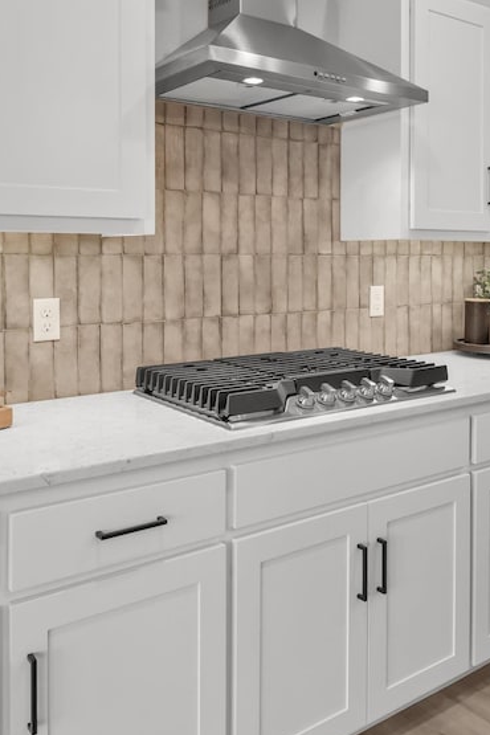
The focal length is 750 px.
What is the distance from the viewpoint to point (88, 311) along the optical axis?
87.9 inches

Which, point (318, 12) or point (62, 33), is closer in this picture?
point (62, 33)

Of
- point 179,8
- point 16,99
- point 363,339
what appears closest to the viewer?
point 16,99

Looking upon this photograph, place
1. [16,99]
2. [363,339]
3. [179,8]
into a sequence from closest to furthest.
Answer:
1. [16,99]
2. [179,8]
3. [363,339]

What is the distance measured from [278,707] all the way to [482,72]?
2195 mm

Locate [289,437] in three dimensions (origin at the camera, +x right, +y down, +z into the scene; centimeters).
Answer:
(11, 16, 181)

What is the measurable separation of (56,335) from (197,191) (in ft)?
2.13

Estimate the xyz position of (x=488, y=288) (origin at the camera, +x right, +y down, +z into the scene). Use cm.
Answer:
(103, -34, 308)

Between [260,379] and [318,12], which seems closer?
[260,379]

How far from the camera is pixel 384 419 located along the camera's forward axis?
6.51 ft

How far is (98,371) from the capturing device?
7.46 ft

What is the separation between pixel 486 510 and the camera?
233 centimetres

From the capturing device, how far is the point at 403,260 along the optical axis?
2.99m

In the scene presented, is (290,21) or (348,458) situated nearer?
(348,458)

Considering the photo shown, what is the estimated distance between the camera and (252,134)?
250 centimetres

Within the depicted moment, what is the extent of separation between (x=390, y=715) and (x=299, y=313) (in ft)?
4.23

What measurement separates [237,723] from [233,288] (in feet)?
4.21

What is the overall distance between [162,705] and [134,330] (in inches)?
41.2

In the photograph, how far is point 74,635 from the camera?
62.9 inches

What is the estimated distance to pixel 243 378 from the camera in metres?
2.04

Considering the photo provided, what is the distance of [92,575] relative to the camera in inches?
62.9

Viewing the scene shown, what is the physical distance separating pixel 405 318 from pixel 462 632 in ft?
3.99

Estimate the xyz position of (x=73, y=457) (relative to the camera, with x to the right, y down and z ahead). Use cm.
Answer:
(-35, 18, 159)
